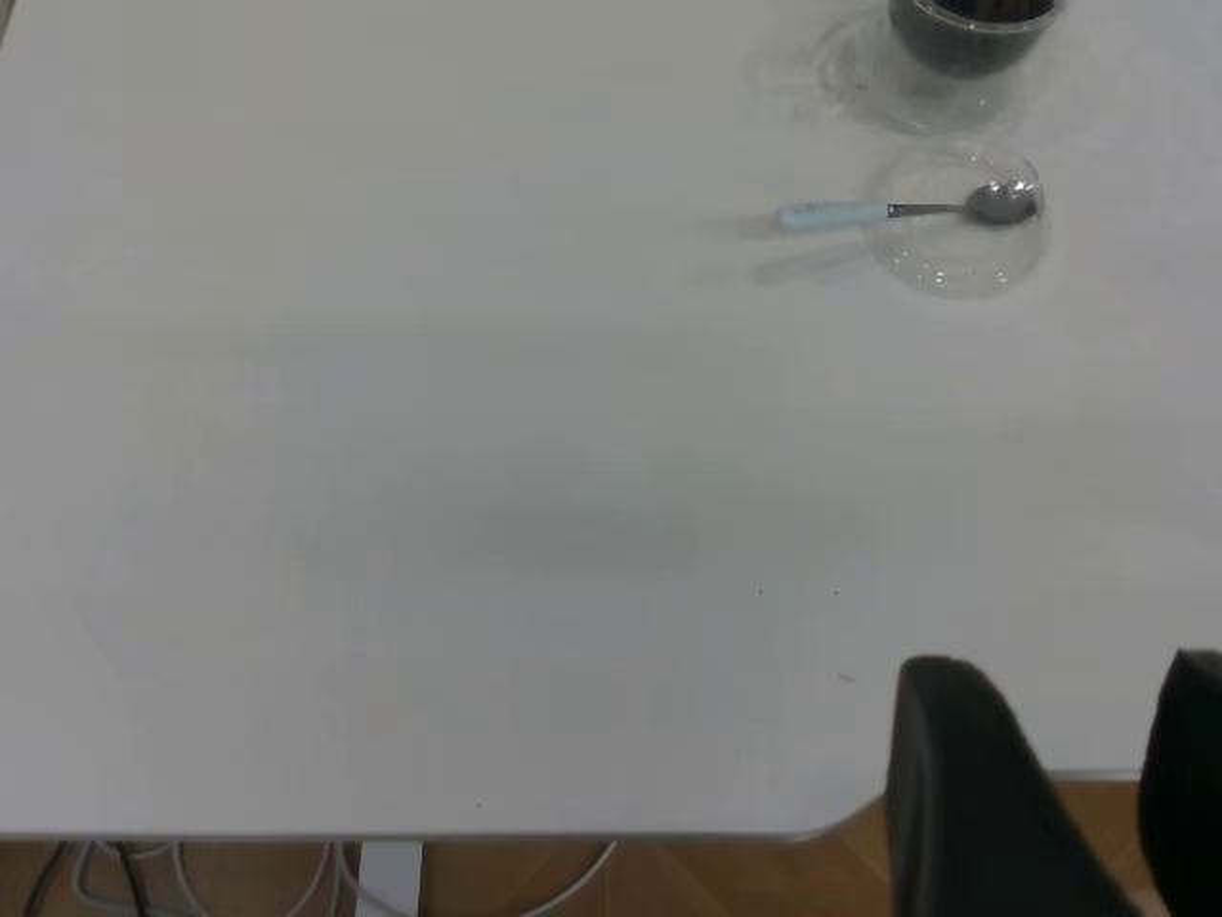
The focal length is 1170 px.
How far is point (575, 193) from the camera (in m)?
0.569
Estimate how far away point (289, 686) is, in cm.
46.5
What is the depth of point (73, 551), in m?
0.487
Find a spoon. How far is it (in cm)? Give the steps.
Location: (999, 201)
Endpoints: (780, 228), (1040, 199)
Span in pixels = √((1040 − 780)² + (228 − 199)²) = 262 px
Actual span ≈ 12.6 cm
Depth = focal length × actual span ÷ span in pixels = 1170 × 12.6 ÷ 262 = 56.3 cm
